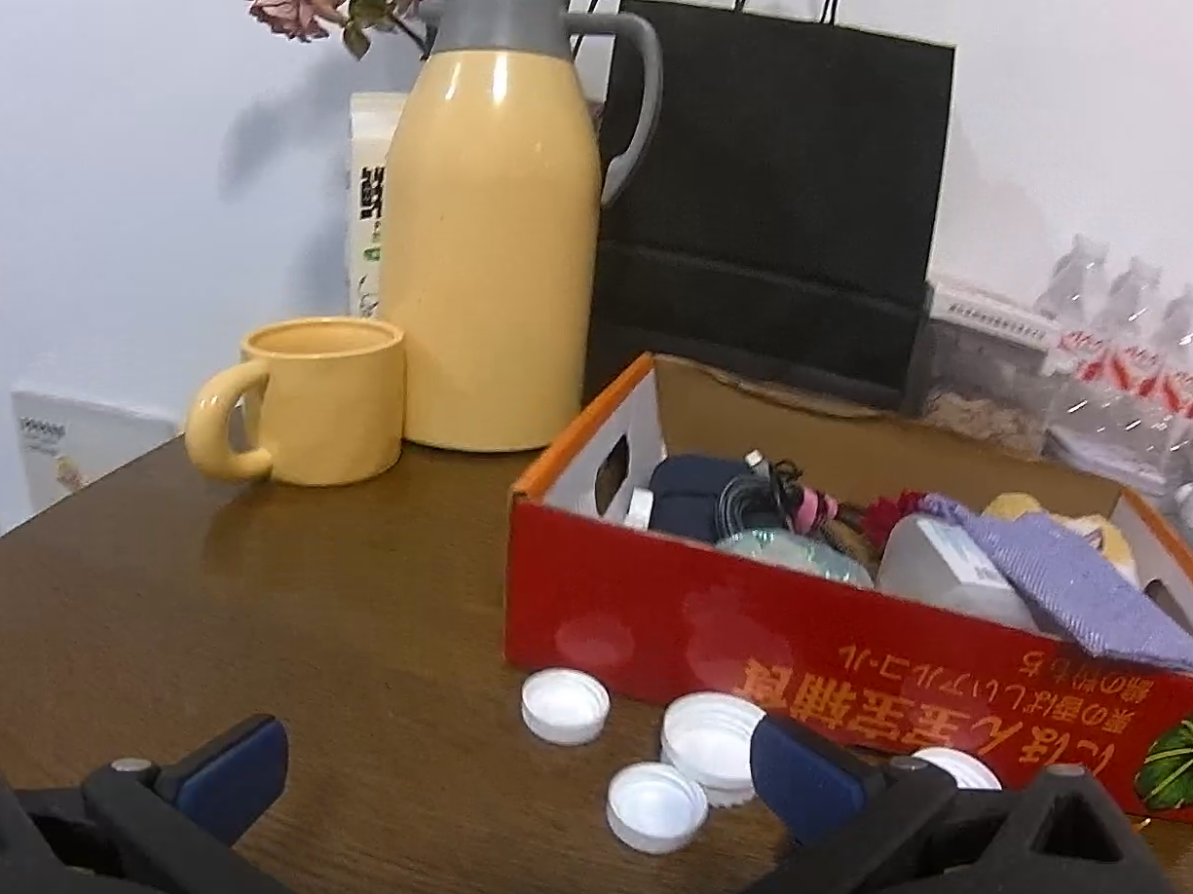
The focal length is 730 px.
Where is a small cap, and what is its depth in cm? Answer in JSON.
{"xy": [567, 707], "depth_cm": 24.1}
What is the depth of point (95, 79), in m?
0.693
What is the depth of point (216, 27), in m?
0.621
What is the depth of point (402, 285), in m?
0.415
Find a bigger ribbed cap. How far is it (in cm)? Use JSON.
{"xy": [711, 749], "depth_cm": 21.8}
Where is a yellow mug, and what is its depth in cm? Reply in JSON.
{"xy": [312, 403], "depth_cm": 37.0}
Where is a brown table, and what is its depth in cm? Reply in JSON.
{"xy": [136, 613], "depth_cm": 28.2}
